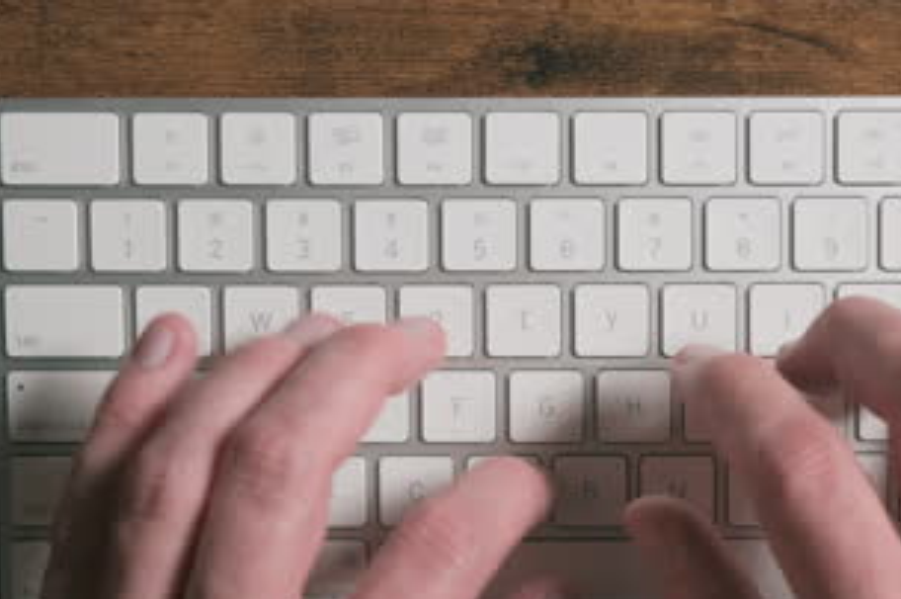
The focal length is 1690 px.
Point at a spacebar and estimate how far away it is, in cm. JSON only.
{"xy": [623, 573], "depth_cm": 37.1}
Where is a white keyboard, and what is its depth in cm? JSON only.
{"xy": [638, 283], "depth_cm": 36.6}
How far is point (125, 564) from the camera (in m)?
0.34
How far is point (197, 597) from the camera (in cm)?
33.6
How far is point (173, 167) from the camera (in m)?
0.36
